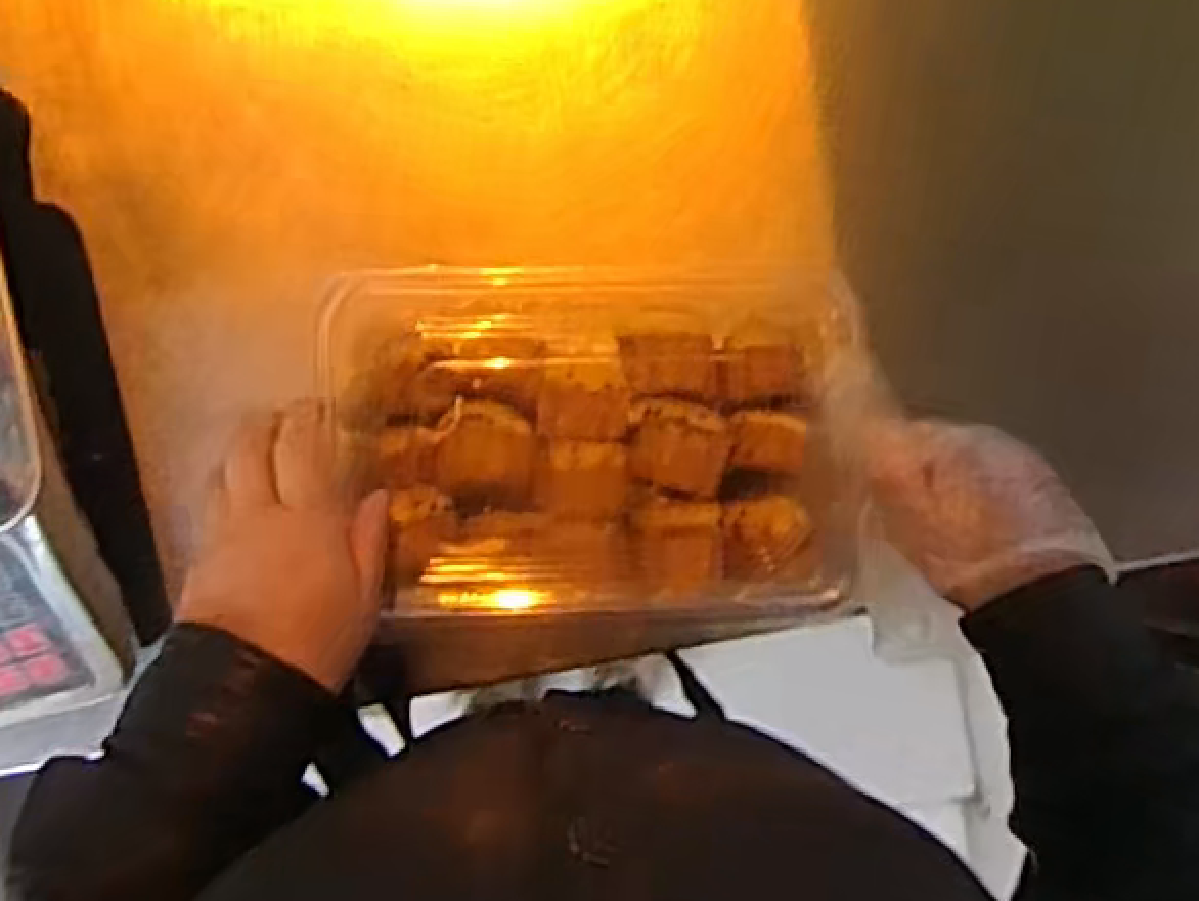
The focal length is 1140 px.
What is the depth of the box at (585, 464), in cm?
50.1
